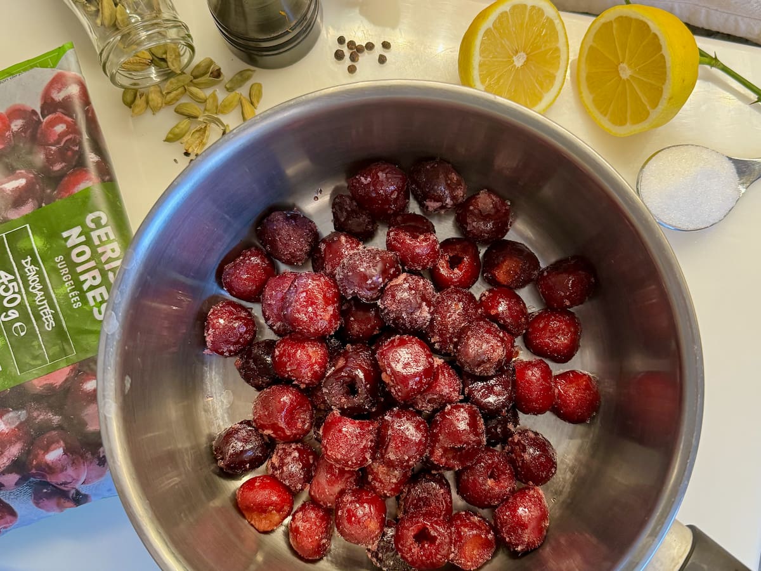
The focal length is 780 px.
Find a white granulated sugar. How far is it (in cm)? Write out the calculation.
Location: (689, 186)
Opposite edges: (638, 185), (739, 188)
Size in pixels = √((739 − 638)² + (188 − 185)²) = 101 px
Actual size ≈ 4.1 cm
Depth = focal length × actual size ÷ size in pixels = 780 × 4.1 ÷ 101 = 31.7 cm
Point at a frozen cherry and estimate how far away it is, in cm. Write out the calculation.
Location: (522, 519)
Opposite edges: (514, 551), (532, 486)
Size in pixels = √((532 − 514)² + (551 − 486)²) = 67 px
Actual size ≈ 2.5 cm
Depth = focal length × actual size ÷ size in pixels = 780 × 2.5 ÷ 67 = 29.1 cm
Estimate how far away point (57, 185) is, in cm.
31.0
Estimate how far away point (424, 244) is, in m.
0.293
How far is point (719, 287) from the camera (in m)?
0.326
